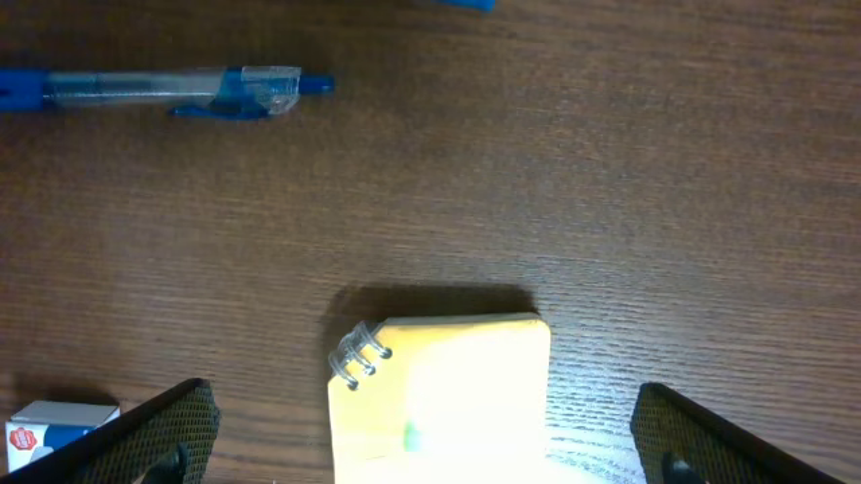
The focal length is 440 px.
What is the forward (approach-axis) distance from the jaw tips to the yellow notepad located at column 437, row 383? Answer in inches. Close to 1.9 inches.
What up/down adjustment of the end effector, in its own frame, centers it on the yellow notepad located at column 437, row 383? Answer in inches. For the arm to point straight at the yellow notepad located at column 437, row 383, its up/down shift in the gripper's frame is 1.6 inches down.
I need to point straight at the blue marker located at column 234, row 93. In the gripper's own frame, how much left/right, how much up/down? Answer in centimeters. In the end effector's frame, pointing the fingers straight at the blue marker located at column 234, row 93 calls for a shift of 6.2 centimeters left and 5.6 centimeters up.
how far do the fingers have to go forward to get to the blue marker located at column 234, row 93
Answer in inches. Approx. 2.9 inches.
